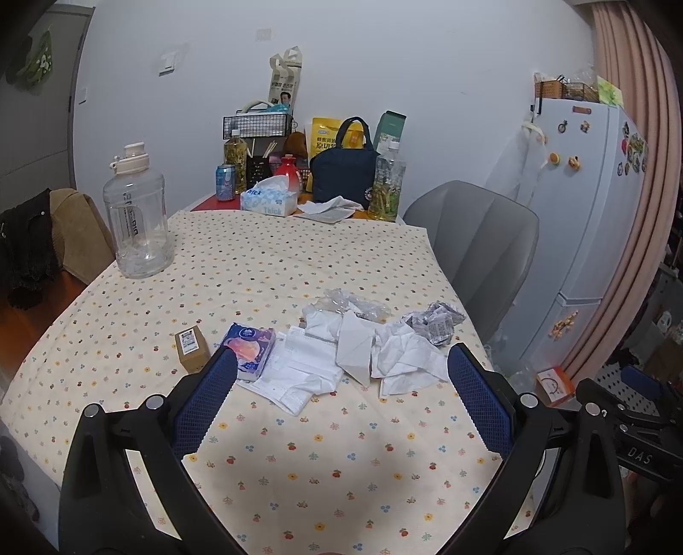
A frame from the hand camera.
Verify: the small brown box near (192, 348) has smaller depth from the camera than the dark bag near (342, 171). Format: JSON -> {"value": true}
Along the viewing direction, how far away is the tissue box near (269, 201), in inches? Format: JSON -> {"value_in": 25.2}
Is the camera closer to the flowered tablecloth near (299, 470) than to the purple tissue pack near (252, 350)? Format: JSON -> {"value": true}
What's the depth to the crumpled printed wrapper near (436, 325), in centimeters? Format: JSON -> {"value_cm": 29.6}
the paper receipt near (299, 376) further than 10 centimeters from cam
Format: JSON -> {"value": true}
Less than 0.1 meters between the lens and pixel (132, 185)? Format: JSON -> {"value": false}
